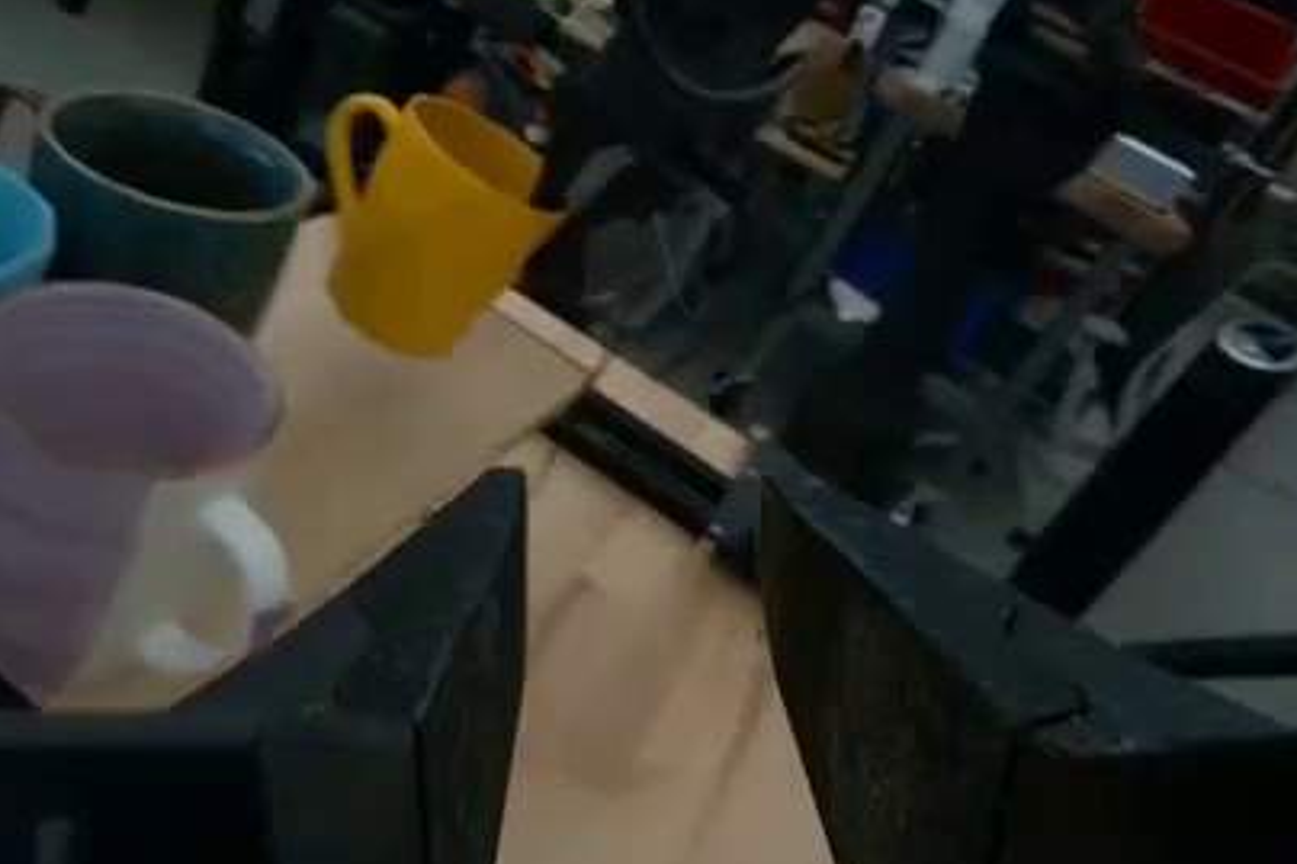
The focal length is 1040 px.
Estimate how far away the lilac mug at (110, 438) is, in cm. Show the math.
Real size ≈ 11.4 cm
Opposite edges: (103, 285), (121, 670)
Apparent size = √((121 − 103)² + (670 − 285)²) = 385 px
Depth = focal length × real size ÷ apparent size = 1040 × 11.4 ÷ 385 = 30.8 cm
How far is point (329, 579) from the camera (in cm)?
39.4
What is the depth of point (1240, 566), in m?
3.425
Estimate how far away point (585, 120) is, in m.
0.453
